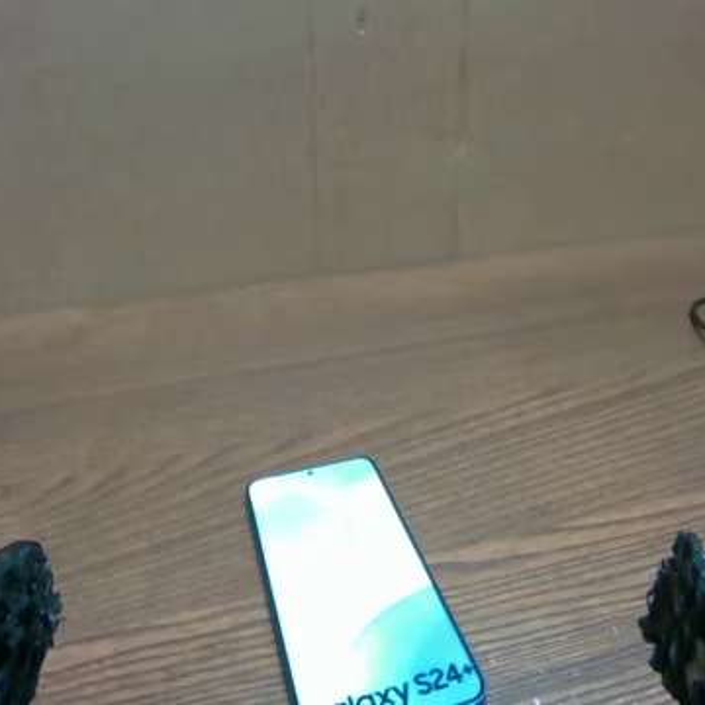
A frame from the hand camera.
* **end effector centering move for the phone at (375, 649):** Right 4 mm, down 156 mm
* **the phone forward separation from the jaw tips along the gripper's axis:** 114 mm
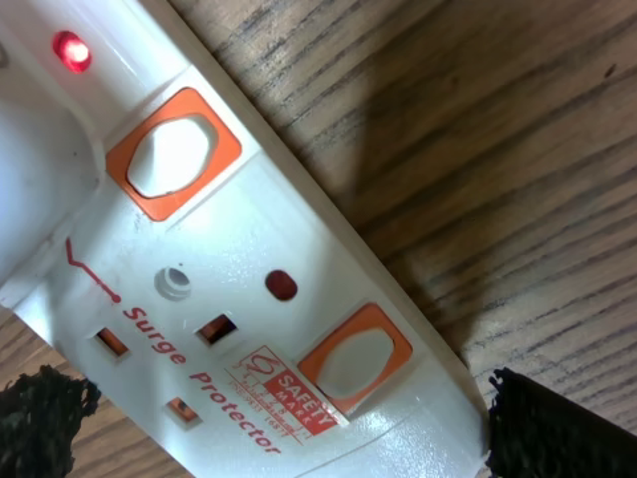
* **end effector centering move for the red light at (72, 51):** Left 36 mm, up 70 mm
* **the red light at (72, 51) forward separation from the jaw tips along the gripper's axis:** 6 mm
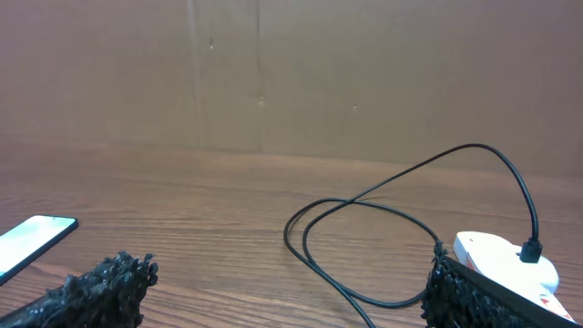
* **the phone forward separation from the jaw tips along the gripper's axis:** 242 mm
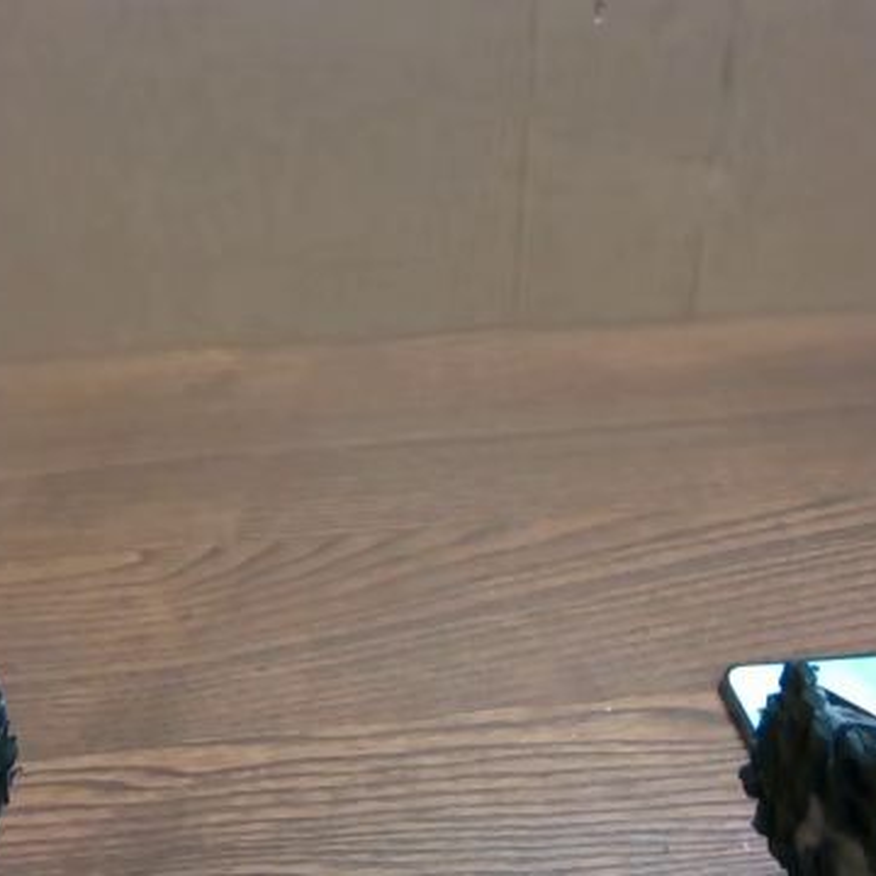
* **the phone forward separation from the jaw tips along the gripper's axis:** 157 mm
